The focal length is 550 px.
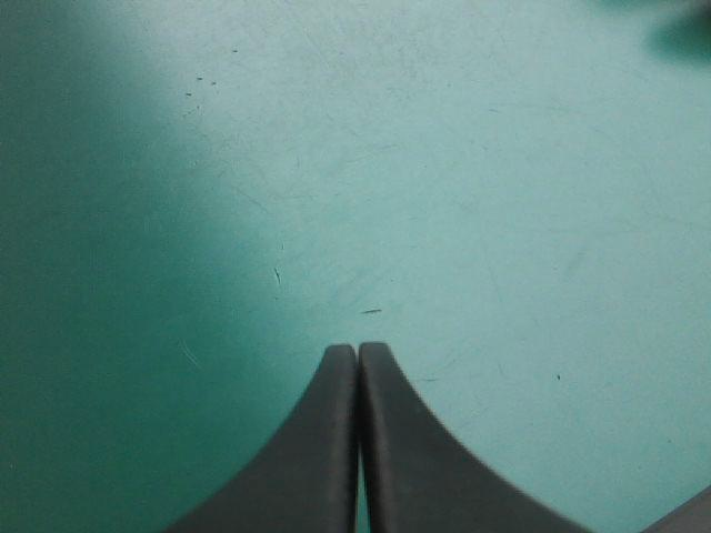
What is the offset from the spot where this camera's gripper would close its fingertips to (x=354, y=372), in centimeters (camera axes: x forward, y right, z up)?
(-1.9, -0.1, 0.7)

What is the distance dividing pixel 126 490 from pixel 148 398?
0.038m

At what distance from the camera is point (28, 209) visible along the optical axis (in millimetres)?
306

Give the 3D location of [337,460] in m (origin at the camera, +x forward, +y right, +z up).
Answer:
(0.074, -0.002, -0.030)

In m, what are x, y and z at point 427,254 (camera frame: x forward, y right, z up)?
(0.270, 0.037, -0.008)

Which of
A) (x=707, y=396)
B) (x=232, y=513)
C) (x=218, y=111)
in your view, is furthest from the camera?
(x=218, y=111)

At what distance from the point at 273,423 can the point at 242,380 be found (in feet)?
0.081

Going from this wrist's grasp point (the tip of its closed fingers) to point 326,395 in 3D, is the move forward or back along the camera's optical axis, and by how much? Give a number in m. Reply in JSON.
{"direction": "back", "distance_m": 0.027}

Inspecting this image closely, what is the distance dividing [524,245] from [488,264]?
0.021 metres

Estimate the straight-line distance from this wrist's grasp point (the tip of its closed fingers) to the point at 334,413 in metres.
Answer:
0.033

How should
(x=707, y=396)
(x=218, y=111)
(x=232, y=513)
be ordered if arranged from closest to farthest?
(x=232, y=513)
(x=707, y=396)
(x=218, y=111)

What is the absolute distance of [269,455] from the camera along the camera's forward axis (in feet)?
0.250

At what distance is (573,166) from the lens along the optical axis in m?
0.285

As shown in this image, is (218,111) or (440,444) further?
(218,111)

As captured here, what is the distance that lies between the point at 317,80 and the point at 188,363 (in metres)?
0.180

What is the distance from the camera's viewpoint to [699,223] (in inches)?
10.34

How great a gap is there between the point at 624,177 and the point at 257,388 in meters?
0.207

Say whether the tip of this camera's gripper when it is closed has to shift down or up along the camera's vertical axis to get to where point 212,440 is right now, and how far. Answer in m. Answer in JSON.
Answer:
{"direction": "down", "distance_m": 0.055}

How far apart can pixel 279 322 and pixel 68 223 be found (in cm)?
13.4

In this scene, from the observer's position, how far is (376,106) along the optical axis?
0.318 metres

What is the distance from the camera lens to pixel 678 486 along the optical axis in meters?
0.213

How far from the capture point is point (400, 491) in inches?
2.59

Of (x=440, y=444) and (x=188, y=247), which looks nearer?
(x=440, y=444)

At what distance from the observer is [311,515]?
6.1cm

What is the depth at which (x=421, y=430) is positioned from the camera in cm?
8.1

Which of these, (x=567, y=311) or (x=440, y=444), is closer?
(x=440, y=444)

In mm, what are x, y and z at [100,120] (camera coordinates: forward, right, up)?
(331, -150, 71)
